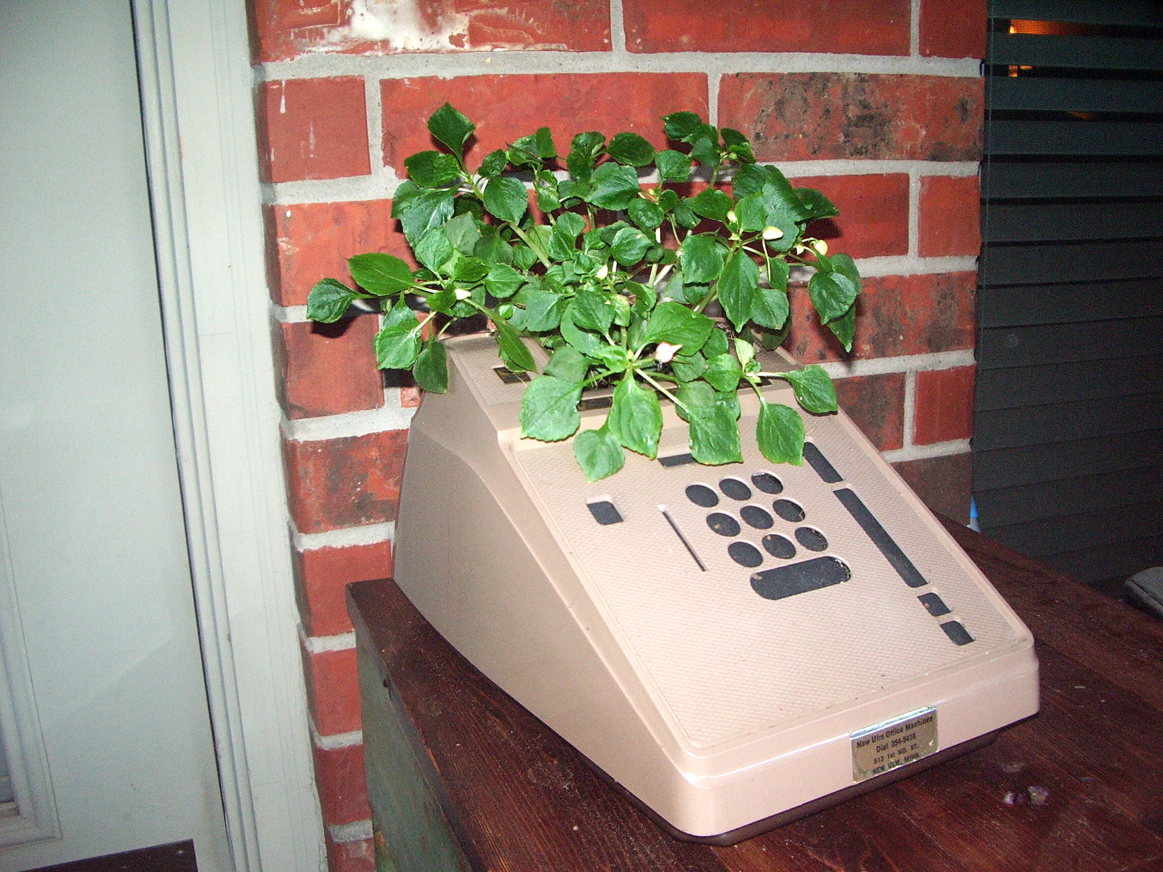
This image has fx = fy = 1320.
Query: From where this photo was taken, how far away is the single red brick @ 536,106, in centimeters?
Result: 81.7 cm
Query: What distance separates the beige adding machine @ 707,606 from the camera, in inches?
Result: 23.2 in
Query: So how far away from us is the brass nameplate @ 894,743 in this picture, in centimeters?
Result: 58.2 cm
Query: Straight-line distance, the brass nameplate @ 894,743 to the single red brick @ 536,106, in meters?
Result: 0.446 m
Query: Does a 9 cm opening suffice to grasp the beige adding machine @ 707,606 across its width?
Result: No
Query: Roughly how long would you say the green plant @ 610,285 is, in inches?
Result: 10.0 in
